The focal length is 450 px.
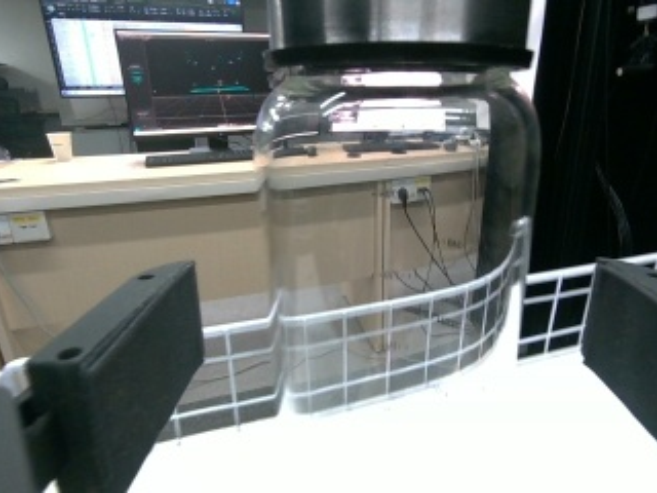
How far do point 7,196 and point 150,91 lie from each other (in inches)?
22.77

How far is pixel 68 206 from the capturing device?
123.6 centimetres

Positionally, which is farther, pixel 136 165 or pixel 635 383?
pixel 136 165

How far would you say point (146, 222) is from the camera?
132.3 cm

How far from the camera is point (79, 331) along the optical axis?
0.233ft

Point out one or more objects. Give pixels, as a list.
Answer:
- clear glass jar (395, 224)

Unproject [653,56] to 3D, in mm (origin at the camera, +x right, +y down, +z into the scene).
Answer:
(779, -455, 1009)

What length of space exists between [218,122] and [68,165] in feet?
1.668

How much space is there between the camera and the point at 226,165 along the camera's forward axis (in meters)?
1.461

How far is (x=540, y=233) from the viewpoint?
1281 millimetres

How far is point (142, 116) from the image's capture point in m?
1.555

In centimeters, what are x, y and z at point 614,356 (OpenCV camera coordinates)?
(6.0, 2.3, 8.9)

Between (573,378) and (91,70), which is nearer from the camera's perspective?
(573,378)

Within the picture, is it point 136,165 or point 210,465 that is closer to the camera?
point 210,465

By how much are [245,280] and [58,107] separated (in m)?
3.705

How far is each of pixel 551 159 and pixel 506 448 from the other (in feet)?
3.925

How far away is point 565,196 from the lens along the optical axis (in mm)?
1189

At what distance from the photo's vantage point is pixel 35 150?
4.435 meters
